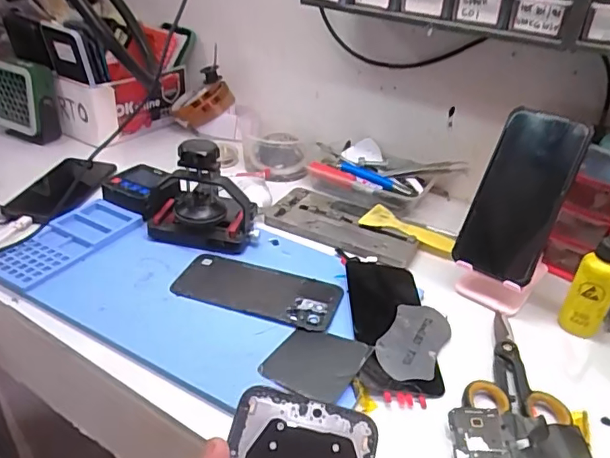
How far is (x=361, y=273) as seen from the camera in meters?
0.526

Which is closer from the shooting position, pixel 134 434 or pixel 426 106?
pixel 134 434

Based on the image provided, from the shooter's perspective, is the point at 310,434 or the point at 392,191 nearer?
the point at 310,434

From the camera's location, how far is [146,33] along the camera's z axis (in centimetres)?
81.7

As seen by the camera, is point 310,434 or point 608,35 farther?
point 608,35

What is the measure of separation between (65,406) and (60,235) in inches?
6.92

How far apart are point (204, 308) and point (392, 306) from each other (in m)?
0.176

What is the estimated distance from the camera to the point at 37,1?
2.820 feet

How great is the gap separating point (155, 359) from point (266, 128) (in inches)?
18.91

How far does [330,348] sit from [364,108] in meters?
0.397

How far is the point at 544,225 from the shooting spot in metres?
0.480

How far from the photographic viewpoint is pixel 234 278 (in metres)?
0.516

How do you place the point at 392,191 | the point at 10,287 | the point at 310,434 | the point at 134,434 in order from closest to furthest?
1. the point at 310,434
2. the point at 134,434
3. the point at 10,287
4. the point at 392,191

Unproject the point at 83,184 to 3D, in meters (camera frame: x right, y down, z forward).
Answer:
(-0.348, -0.070, 0.812)

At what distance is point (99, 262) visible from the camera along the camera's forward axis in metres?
0.524

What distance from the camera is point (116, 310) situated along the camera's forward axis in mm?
465

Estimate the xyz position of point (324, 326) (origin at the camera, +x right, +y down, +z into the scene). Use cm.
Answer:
(1.8, 8.7, 46.2)

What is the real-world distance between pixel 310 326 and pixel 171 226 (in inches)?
7.54

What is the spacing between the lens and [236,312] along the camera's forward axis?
1.544ft

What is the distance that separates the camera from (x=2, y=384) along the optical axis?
2.033ft

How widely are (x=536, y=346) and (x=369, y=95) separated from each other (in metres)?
0.398

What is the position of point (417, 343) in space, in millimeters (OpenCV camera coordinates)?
(99, 100, 456)

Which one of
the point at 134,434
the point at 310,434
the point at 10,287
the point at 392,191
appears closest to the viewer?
the point at 310,434
